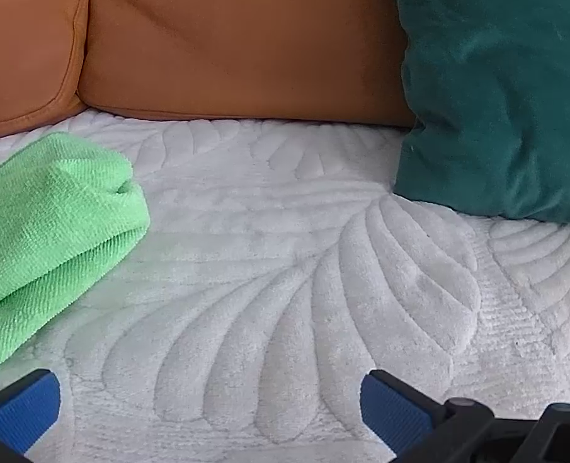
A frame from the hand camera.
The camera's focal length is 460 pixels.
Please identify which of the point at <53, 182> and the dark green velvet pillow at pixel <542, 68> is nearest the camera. The point at <53, 182>
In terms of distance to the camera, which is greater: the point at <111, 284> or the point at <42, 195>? The point at <111, 284>
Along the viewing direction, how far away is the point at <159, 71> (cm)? 44.5 cm
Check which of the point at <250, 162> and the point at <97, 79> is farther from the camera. The point at <97, 79>
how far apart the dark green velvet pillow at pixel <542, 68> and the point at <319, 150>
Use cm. 20.8 cm
